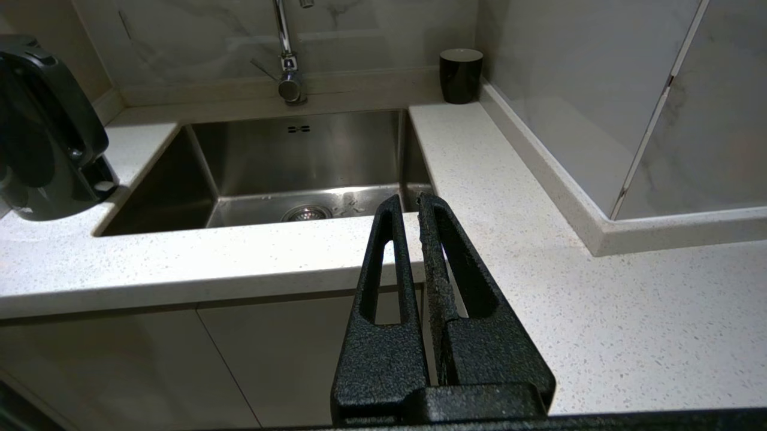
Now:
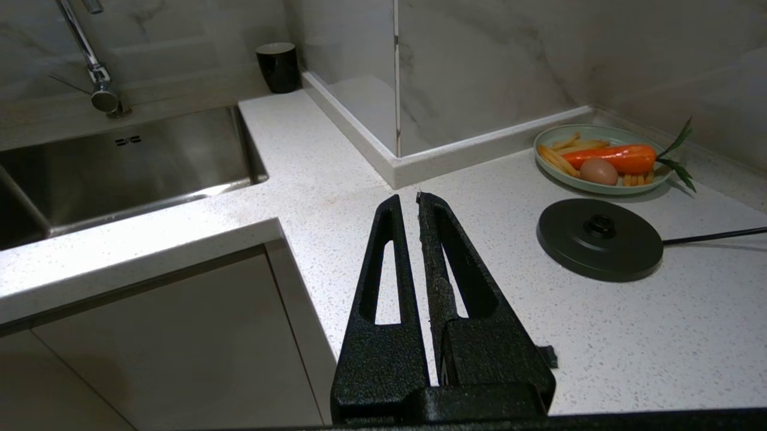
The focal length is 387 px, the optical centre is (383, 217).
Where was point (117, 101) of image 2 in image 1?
[299, 91]
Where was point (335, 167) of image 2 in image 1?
[519, 209]
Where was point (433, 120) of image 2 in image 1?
[674, 183]
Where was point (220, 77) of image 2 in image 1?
[394, 77]
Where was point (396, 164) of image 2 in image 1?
[607, 228]
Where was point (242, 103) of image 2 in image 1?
[413, 108]
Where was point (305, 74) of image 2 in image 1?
[487, 87]
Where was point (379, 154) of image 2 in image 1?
[583, 208]
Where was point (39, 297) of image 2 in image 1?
[211, 288]
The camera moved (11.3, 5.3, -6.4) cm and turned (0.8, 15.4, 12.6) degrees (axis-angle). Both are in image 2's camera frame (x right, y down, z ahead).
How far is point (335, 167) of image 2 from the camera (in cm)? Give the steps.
Same point in image 1: (519, 209)
Lens distortion: small
With the camera's turn undone = (519, 209) rotated by (-0.8, -15.4, -12.6) degrees = (406, 198)
Disparity in x = 406 - 335 = 71 px
Pixels from centre = 406 - 383 = 23 px
Depth = (focal length * move right - pixels from centre * move ahead) / disparity = (387 * 11.3 - 23 * (-6.4)) / 71 = (4373.1 - (-147.2)) / 71 = 4520.3 / 71 = 63.7 cm
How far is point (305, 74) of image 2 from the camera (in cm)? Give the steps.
Same point in image 1: (487, 87)
Lens distortion: small
With the camera's turn undone = (487, 87) rotated by (-0.8, -15.4, -12.6) degrees = (352, 88)
Disparity in x = 352 - 305 = 47 px
Pixels from centre = 352 - 383 = -31 px
Depth = (focal length * move right - pixels from centre * move ahead) / disparity = (387 * 11.3 - (-31) * (-6.4)) / 47 = (4373.1 - 198.4) / 47 = 4174.7 / 47 = 88.8 cm
